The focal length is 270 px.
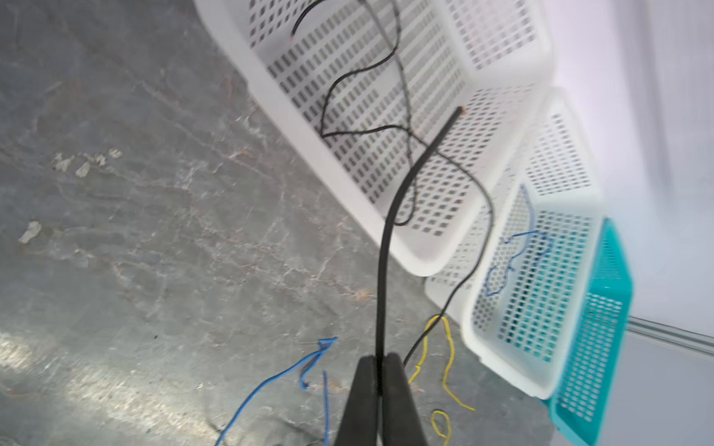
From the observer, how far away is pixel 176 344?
0.795 feet

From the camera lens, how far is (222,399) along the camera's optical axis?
0.263 metres

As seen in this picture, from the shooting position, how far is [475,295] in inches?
10.93

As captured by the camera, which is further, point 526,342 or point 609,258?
point 609,258

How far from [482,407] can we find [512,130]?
443 mm

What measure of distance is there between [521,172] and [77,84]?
40.7cm

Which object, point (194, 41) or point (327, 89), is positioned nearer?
point (194, 41)

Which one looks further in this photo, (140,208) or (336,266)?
(336,266)

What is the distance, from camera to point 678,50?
0.964 feet

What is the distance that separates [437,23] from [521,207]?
1.072 feet

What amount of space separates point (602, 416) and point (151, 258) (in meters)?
0.774

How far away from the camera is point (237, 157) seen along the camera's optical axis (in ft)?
0.840

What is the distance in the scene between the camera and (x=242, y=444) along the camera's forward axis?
0.274 meters

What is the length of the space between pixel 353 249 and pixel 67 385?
0.245 metres

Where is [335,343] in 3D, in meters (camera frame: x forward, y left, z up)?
(0.319, 0.024, -0.128)

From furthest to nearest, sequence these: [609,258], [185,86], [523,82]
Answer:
[609,258] > [523,82] > [185,86]

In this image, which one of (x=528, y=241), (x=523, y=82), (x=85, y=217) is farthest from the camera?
(x=528, y=241)

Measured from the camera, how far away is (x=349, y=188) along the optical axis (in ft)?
0.648

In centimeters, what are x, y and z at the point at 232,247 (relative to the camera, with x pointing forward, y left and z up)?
(25.9, 11.3, -2.1)

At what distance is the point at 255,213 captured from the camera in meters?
0.267

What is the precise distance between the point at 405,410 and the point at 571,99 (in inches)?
19.79

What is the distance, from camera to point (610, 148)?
0.415 m

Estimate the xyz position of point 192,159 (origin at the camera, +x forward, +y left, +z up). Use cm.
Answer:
(23.9, 13.8, 5.1)
